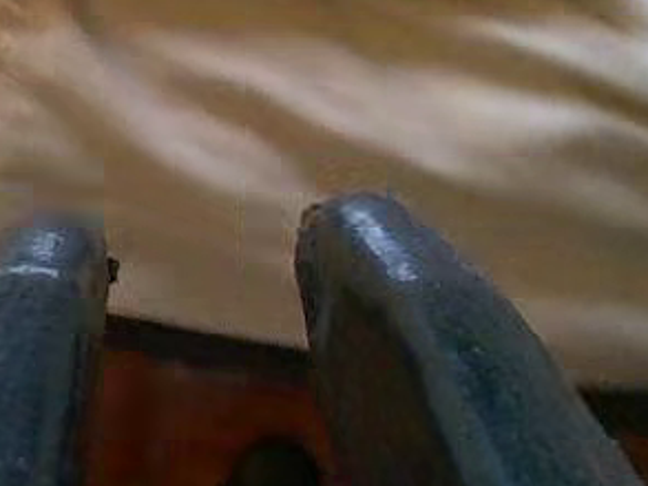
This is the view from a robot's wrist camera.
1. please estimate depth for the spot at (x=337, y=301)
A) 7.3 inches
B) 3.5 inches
B
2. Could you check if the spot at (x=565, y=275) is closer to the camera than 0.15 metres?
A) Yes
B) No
B
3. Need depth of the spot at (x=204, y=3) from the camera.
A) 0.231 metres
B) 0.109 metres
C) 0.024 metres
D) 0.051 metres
A
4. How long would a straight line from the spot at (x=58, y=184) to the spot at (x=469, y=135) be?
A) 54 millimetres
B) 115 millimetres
B
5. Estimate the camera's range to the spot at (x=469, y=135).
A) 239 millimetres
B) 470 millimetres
A
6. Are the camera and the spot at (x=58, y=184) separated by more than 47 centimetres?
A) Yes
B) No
B
